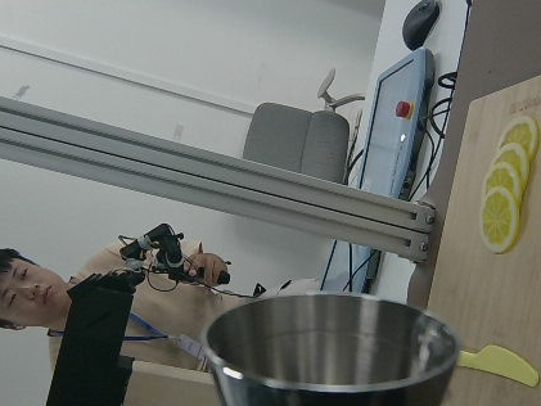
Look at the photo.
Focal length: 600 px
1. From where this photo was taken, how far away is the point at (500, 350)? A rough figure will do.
Close to 49 cm.
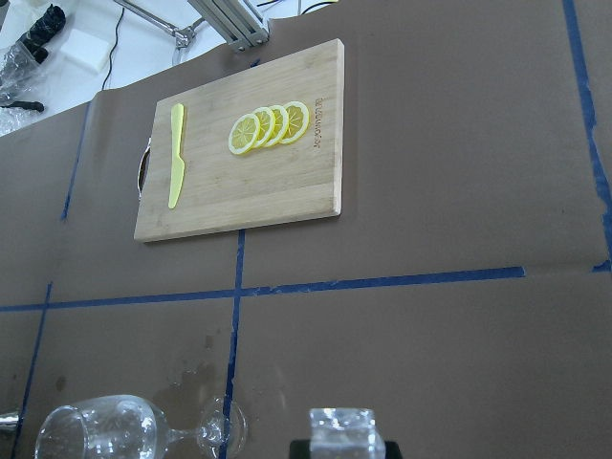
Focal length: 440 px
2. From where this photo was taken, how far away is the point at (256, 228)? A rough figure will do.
Close to 57 cm.
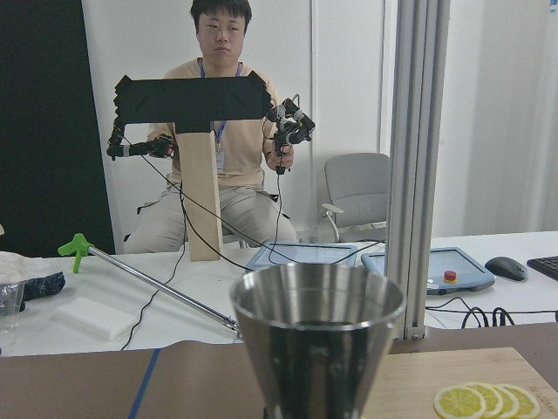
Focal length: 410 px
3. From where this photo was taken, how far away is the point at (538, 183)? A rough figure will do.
Close to 230 cm.
